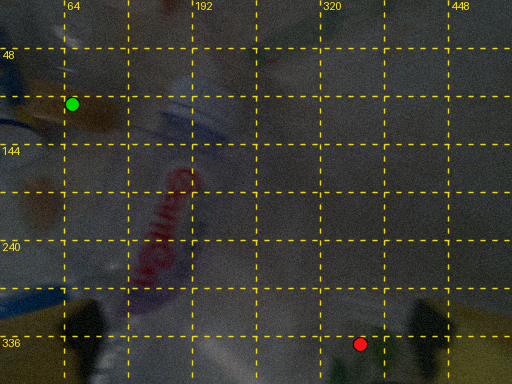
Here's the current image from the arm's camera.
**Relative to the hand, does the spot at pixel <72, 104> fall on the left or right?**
left

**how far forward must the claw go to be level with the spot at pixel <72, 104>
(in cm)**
8.8

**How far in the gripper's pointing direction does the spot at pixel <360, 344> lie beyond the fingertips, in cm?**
3.5

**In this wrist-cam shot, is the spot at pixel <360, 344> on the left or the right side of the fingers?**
right

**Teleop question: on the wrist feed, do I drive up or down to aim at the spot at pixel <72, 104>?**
up

